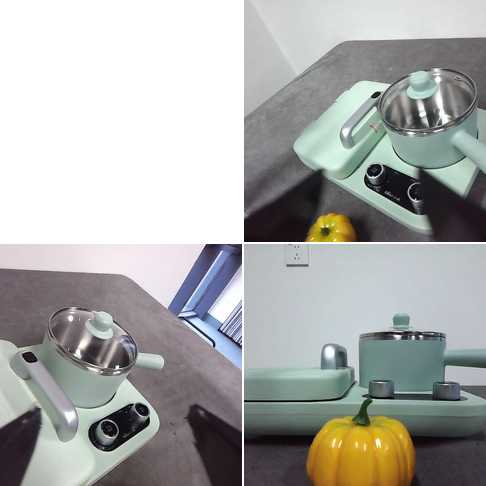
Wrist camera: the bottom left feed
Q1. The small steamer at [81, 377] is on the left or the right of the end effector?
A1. Horizontally, the small steamer at [81, 377] is offset from the gripper to the left.

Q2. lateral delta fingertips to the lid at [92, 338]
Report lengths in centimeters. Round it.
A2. The left-right offset of the lid at [92, 338] with respect to the end effector is 4 centimeters to the left.

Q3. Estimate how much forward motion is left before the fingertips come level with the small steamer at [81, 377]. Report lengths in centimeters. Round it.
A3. In the gripper's forward direction, the gap from the tips to the small steamer at [81, 377] measures 23 centimeters.

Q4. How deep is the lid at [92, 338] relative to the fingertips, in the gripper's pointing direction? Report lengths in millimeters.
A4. The approach-axis offset between the TCP and the lid at [92, 338] is 282 millimeters.

